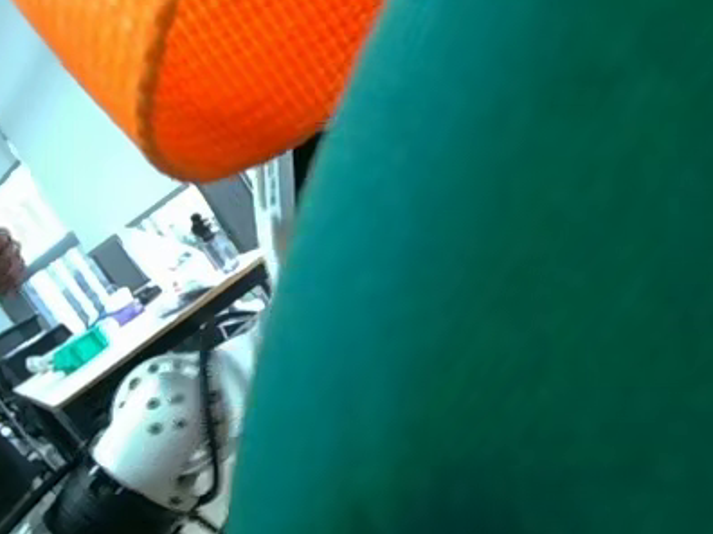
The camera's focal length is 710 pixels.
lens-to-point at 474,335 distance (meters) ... 0.06
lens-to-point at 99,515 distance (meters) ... 0.31
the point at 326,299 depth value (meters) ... 0.06
